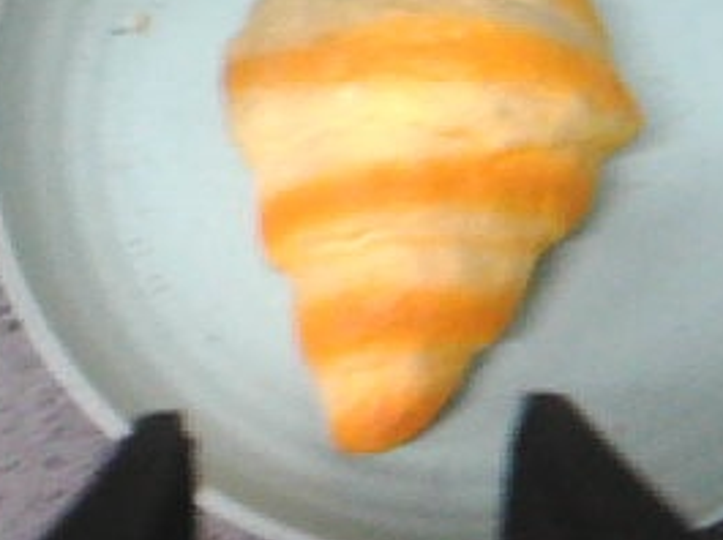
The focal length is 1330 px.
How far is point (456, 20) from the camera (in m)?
0.255
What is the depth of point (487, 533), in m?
0.245
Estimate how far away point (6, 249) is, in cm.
26.2
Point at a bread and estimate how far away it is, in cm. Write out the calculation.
Position in the image: (426, 99)
Edge pixels: (245, 156), (603, 31)
Apparent size = sqrt((603 - 245)^2 + (156 - 31)^2) = 379 px
Actual size: about 7.7 cm
Distance from the camera = focal length * actual size / apparent size = 1330 * 7.7 / 379 = 27.0 cm
